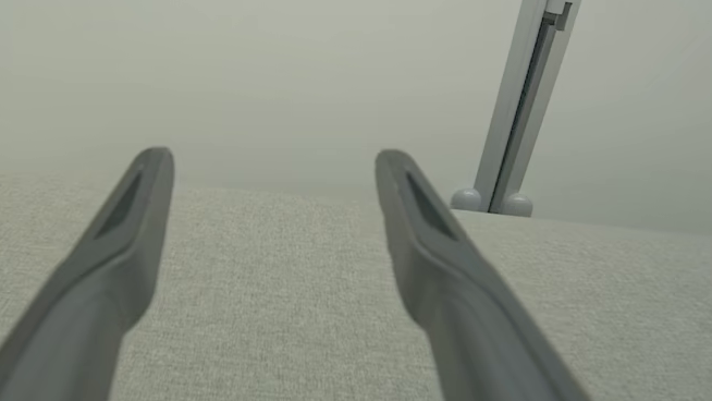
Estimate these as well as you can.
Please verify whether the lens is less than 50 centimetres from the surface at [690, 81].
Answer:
No.
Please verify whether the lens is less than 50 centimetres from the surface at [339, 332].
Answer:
Yes.
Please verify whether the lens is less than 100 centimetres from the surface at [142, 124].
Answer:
Yes.
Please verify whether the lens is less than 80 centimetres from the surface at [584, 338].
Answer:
Yes.
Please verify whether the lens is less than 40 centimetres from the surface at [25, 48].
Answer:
No.
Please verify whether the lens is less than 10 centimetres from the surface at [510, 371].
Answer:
Yes.
